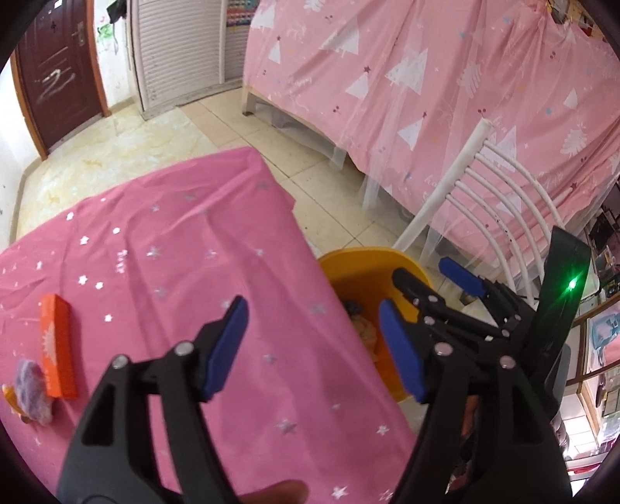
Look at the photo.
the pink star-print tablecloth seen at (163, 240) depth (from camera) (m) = 0.182
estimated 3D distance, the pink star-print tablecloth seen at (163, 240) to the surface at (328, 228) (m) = 1.027
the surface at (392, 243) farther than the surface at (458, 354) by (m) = 1.148
